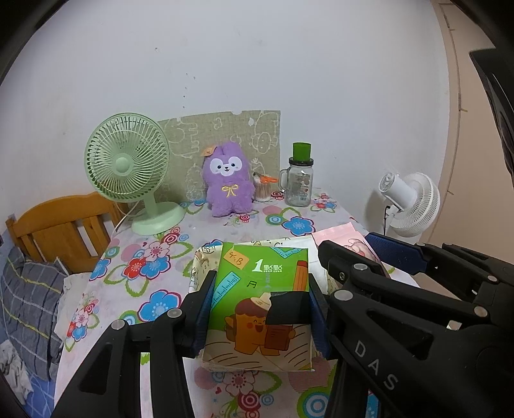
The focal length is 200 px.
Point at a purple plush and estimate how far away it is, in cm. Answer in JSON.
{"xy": [226, 179], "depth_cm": 53.6}
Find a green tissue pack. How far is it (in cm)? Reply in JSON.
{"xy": [262, 302], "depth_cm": 9.3}
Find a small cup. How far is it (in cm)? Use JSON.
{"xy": [263, 190], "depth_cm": 61.5}
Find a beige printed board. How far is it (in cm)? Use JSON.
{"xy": [224, 131], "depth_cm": 57.6}
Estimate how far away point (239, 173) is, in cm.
55.2
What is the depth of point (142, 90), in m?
0.433
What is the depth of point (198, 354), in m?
0.067
